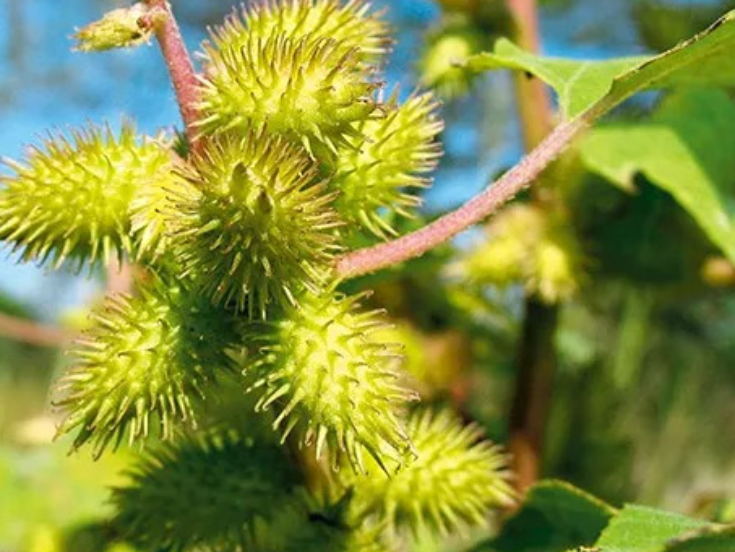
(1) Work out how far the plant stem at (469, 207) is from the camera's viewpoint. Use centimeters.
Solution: 19.1
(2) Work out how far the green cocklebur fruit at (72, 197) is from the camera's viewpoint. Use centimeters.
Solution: 19.7
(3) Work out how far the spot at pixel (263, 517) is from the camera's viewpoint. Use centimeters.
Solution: 20.9
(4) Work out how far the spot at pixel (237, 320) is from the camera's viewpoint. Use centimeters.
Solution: 19.2
